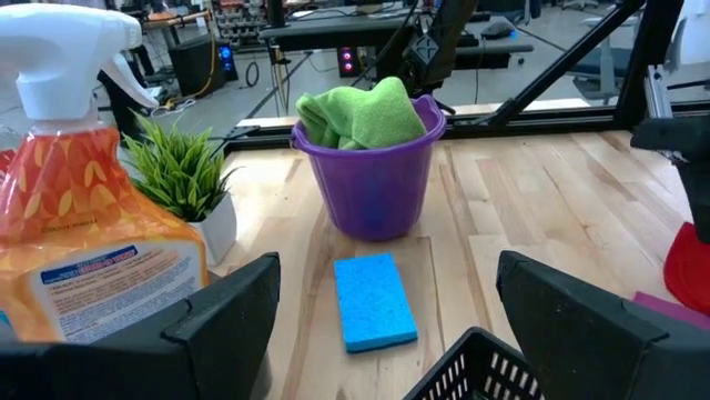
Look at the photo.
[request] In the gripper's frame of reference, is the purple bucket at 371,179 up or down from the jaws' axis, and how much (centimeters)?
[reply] Move 4.3 centimeters down.
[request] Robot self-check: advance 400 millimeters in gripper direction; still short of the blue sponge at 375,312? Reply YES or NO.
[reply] NO.
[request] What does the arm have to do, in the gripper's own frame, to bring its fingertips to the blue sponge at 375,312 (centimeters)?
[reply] It's 0.5 centimeters right, 14.5 centimeters down and 17.1 centimeters forward in the gripper's frame.
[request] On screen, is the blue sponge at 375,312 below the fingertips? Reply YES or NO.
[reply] YES.
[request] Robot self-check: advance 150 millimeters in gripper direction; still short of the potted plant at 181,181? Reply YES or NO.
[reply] YES.
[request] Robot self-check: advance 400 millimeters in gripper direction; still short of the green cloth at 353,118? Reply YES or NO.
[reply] NO.
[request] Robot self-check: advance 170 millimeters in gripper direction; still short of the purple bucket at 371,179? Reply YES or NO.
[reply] YES.
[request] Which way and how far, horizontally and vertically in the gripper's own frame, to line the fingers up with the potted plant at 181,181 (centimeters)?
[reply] Go 18.6 centimeters left and 4.5 centimeters down.
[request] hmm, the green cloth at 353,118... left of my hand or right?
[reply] Looks like left.
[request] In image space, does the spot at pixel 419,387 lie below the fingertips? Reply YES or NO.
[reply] YES.
